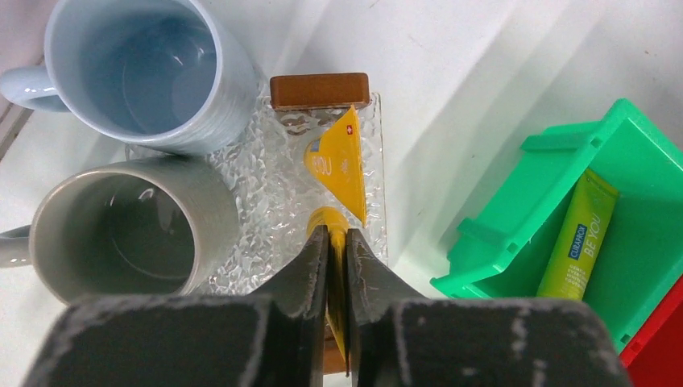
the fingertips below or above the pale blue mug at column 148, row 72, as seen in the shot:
below
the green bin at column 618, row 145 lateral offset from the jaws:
20.7 cm to the right
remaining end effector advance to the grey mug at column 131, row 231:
6.8 cm
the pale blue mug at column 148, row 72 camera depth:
25.7 cm
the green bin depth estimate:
25.6 cm
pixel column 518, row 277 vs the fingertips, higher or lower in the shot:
lower
